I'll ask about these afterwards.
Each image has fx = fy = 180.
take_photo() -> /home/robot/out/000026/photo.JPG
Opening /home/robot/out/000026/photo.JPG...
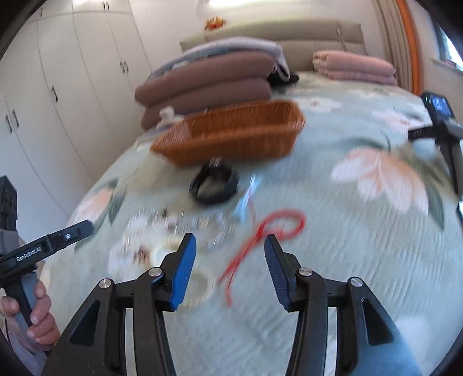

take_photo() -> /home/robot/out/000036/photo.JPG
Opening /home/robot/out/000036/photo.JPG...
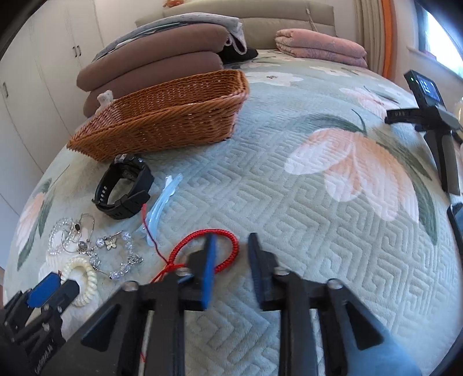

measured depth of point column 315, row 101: 289 mm
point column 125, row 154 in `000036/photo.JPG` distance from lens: 154 mm
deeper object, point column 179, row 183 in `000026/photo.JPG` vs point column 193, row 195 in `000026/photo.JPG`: point column 179, row 183 in `000026/photo.JPG`
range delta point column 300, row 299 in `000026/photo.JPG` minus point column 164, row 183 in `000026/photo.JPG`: -271 mm
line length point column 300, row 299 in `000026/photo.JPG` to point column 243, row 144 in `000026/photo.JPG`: 242 mm
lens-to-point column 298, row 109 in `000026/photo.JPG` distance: 290 mm
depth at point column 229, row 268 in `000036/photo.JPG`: 117 mm
